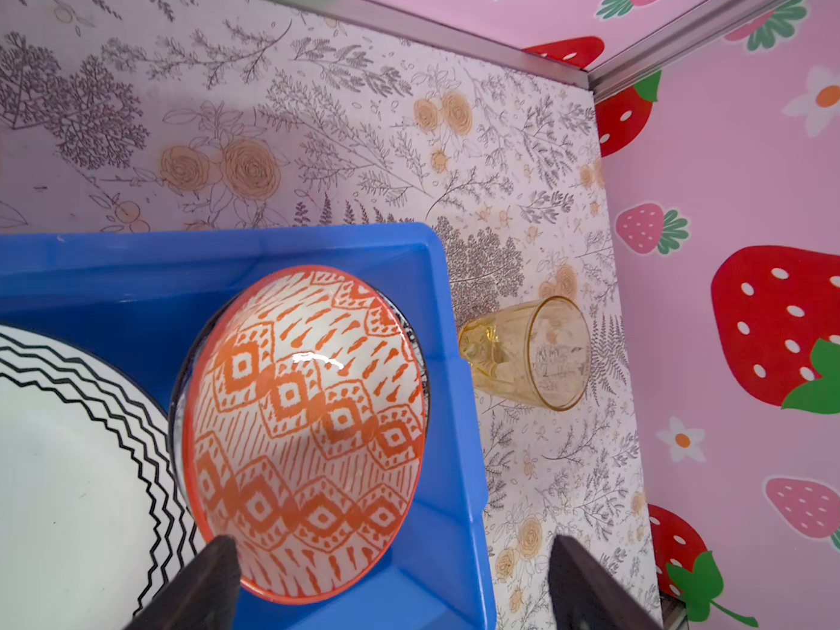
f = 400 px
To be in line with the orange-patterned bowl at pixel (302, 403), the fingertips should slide 43 mm left.
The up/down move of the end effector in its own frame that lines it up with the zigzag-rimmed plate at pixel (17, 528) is 74 mm down.
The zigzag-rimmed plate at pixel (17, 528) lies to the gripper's left.
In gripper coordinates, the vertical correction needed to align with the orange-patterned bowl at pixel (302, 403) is 29 mm down.
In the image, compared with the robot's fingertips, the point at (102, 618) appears lower.
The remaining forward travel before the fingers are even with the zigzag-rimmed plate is 69 mm.
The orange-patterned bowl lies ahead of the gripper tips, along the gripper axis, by 96 mm.
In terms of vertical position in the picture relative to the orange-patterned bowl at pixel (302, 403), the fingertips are further down.
